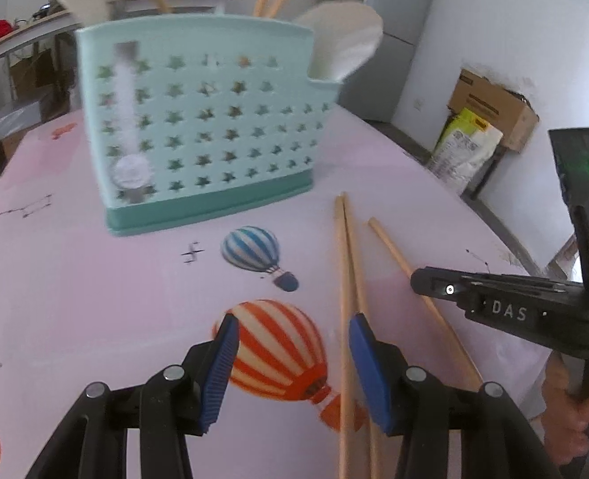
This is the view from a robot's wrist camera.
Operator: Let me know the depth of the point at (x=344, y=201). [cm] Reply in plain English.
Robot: Around 25 cm.
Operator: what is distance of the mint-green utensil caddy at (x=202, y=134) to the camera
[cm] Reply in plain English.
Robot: Maybe 16 cm.
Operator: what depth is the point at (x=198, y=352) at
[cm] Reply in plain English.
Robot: 8 cm.
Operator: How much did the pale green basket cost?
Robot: Can't tell from the photo.
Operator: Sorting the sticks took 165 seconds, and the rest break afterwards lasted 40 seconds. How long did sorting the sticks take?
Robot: Sorting the sticks took 165 seconds.
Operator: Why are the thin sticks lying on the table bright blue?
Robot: The thin sticks on the table aren't blue; they are a light wood colour.
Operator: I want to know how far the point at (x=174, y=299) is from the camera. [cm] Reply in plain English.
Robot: About 15 cm.
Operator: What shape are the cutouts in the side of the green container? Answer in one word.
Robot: Star
